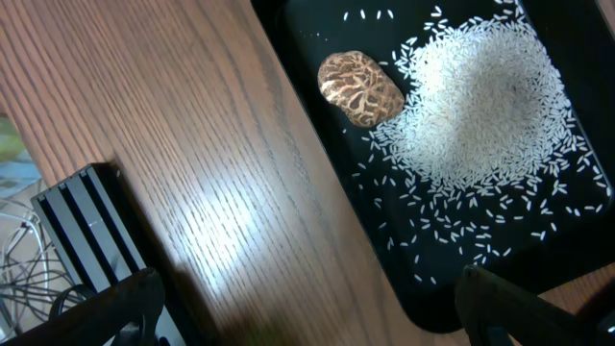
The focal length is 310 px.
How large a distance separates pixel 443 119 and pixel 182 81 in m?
0.21

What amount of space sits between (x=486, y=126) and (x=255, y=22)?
0.19 m

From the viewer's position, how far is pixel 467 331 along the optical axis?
90 millimetres

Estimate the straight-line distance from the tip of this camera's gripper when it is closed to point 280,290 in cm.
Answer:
16.9

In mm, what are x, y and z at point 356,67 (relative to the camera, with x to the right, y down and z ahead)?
(33, -73, 215)

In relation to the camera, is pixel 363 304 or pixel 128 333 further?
pixel 363 304

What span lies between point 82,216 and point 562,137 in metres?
0.37

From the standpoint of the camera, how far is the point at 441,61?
0.23m

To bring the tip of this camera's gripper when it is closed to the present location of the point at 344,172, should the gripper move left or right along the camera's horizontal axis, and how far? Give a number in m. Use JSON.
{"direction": "right", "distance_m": 0.028}

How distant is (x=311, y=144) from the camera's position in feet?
0.80

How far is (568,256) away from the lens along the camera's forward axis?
0.22 meters

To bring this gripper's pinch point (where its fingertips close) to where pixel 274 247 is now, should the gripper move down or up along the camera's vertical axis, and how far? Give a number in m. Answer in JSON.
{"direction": "down", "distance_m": 0.026}

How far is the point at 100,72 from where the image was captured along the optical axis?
0.26m

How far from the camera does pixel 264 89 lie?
246 mm

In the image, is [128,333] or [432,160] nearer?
[128,333]

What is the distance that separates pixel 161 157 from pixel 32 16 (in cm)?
16.0

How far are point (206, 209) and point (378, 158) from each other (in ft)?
0.47

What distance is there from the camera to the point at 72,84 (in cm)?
25.7

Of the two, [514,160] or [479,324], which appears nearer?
[479,324]

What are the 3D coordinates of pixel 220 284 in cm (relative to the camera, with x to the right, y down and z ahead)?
(-7.3, 9.1, 25.5)

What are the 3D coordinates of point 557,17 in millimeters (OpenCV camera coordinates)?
(167, -105, 208)

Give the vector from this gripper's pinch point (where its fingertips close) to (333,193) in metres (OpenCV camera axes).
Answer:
(0.020, -0.018, 0.150)

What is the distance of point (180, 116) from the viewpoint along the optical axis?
9.91 inches

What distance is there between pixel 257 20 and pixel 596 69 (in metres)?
0.24

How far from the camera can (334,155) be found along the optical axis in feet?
0.79
